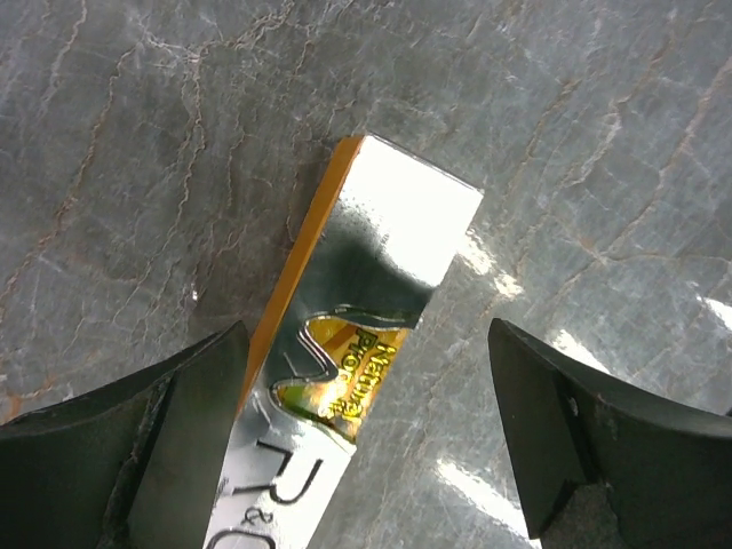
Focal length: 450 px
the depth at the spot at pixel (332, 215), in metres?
The camera is 0.145 metres from the spot at pixel (332, 215).
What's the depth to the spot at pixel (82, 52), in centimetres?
It's roughly 15.4 centimetres from the lens.
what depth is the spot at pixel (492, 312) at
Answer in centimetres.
21.2 centimetres or so.
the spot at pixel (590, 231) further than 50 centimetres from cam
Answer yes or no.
No
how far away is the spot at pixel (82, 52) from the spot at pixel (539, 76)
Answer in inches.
That's roughly 6.9 inches.
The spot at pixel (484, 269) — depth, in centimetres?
I'd say 20.6 centimetres.
